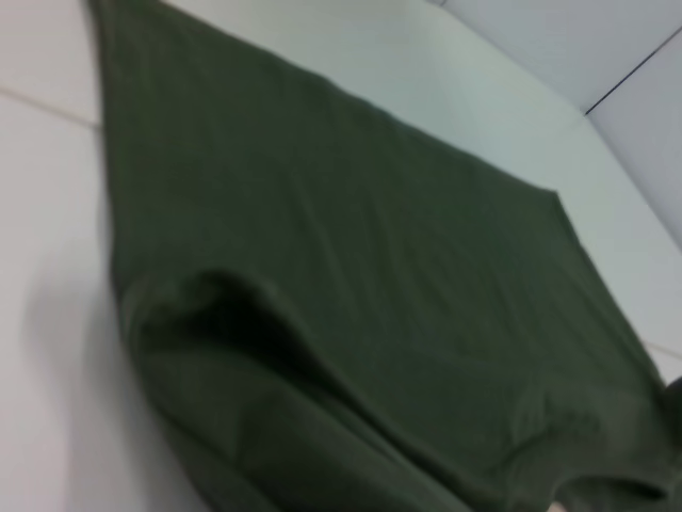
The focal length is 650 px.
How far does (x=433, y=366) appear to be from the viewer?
0.36m

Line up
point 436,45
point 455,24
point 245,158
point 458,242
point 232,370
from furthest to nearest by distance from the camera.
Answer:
point 455,24 > point 436,45 > point 458,242 > point 245,158 > point 232,370

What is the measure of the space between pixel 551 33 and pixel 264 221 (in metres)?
0.85

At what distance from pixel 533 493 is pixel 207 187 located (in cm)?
23.5

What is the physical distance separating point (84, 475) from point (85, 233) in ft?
0.34

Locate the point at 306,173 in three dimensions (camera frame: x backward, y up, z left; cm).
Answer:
(-40.2, 5.4, 1.7)

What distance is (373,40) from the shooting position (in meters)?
0.66

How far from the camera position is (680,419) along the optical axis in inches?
20.76

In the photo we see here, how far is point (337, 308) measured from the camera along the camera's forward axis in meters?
0.34

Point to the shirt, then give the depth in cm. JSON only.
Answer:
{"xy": [352, 300], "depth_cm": 35.1}

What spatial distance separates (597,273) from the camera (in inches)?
24.91

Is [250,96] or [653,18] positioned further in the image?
[653,18]

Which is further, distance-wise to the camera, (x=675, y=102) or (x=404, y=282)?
(x=675, y=102)

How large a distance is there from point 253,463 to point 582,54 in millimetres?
1025

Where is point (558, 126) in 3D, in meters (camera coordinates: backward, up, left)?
(-0.961, 0.197, -0.331)

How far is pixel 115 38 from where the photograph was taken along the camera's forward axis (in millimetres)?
361

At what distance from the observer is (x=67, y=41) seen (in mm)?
337

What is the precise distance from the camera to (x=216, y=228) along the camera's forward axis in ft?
1.03
